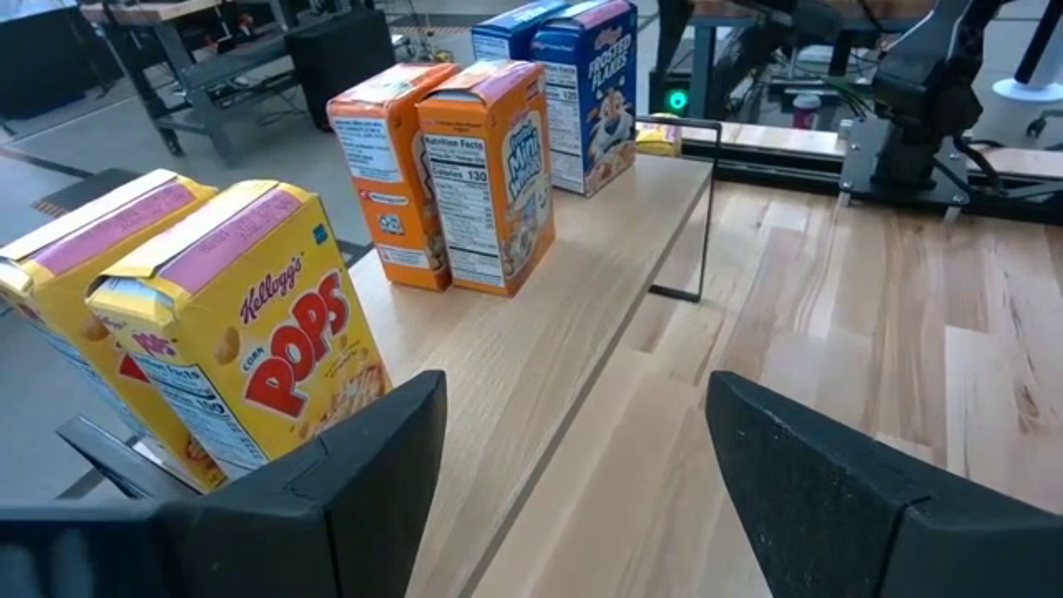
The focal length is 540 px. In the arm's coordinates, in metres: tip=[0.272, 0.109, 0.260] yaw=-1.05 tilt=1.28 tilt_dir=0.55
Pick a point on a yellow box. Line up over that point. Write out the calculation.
Yellow box: at (226, 304)
Going straight down, the gripper lands: below the picture
Offset right in the picture ≈ -0.113 m
Offset up in the picture ≈ 0.062 m
Picture right, in the arm's axes = (cos(yaw), sin(yaw)) = (cos(-1.05), sin(-1.05)) = (0.498, -0.867)
Picture up, in the arm's axes = (-sin(yaw), cos(yaw)) = (0.867, 0.498)
Move = offset right * picture right + offset up * picture up = -0.113 * (0.498, -0.867) + 0.062 * (0.867, 0.498) = (-0.003, 0.129) m
Goal = tip + move = (0.272, 0.109) + (-0.003, 0.129) = (0.269, 0.238) m
Distance to move = sqrt((-0.003)^2 + 0.129^2) = 0.129 m
Lined up before the move (within 0.02 m)? 0.129 >= 0.02, so no
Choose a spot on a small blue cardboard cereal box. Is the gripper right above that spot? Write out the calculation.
Small blue cardboard cereal box: at (585, 39)
Going straight down, the gripper lands: below the picture
Offset right in the picture ≈ 0.024 m
Offset up in the picture ≈ 0.294 m
Picture right, in the arm's axes = (cos(yaw), sin(yaw)) = (cos(-1.05), sin(-1.05)) = (0.498, -0.867)
Picture up, in the arm's axes = (-sin(yaw), cos(yaw)) = (0.867, 0.498)
Move = offset right * picture right + offset up * picture up = 0.024 * (0.498, -0.867) + 0.294 * (0.867, 0.498) = (0.267, 0.126) m
Goal = tip + move = (0.272, 0.109) + (0.267, 0.126) = (0.539, 0.235) m
Distance to move = sqrt(0.267^2 + 0.126^2) = 0.295 m
Lined up (within 0.02 m)? 0.295 >= 0.02, so no
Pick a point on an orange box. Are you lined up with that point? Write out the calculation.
Orange box: at (371, 110)
Going straight down, the gripper lands: below the picture
Offset right in the picture ≈ -0.093 m
Offset up in the picture ≈ 0.202 m
Picture right, in the arm's axes = (cos(yaw), sin(yaw)) = (cos(-1.05), sin(-1.05)) = (0.498, -0.867)
Picture up, in the arm's axes = (-sin(yaw), cos(yaw)) = (0.867, 0.498)
Move = offset right * picture right + offset up * picture up = -0.093 * (0.498, -0.867) + 0.202 * (0.867, 0.498) = (0.129, 0.181) m
Goal = tip + move = (0.272, 0.109) + (0.129, 0.181) = (0.401, 0.290) m
Distance to move = sqrt(0.129^2 + 0.181^2) = 0.222 m
Lined up (within 0.02 m)? 0.222 >= 0.02, so no
